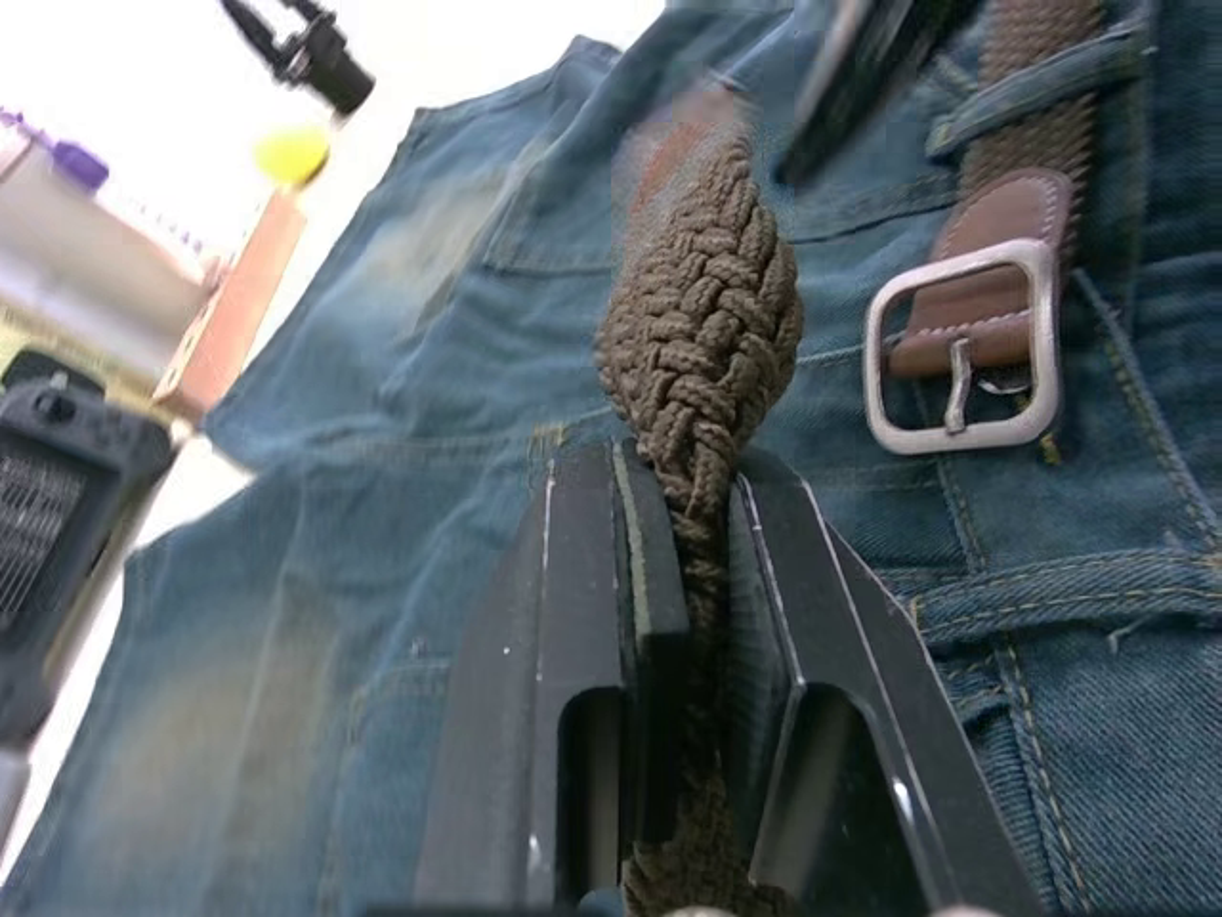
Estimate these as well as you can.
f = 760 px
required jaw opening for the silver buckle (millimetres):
44
